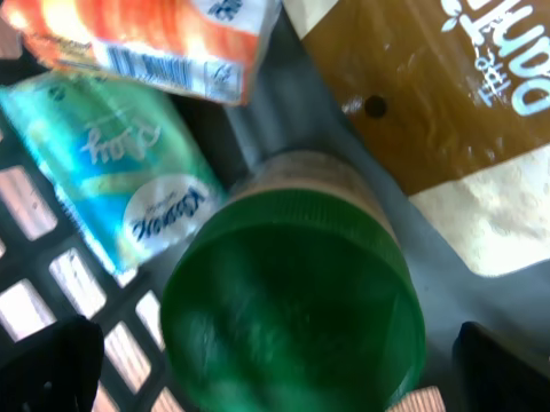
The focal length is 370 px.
1. Planning a pinch grasp: is the teal pack at (103, 132) narrower than the 7.2 cm finger gap? (Y/N)
Y.
2. What's the depth of the teal pack at (103, 132) in this frame? Reply in plain English.
The teal pack at (103, 132) is at a depth of 13.0 cm.
3. Find the real distance, not the image one, between the orange pack at (182, 45) and the teal pack at (103, 132). Reply in plain English.
The orange pack at (182, 45) and the teal pack at (103, 132) sit about 4.4 cm from each other.
